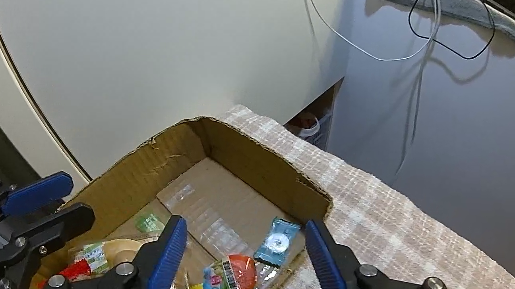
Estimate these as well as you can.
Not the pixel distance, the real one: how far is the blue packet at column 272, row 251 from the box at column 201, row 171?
Around 0.119 m
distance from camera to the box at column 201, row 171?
Around 0.265 m
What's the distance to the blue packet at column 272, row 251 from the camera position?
Around 0.192 m
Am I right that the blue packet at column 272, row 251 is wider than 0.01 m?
Yes
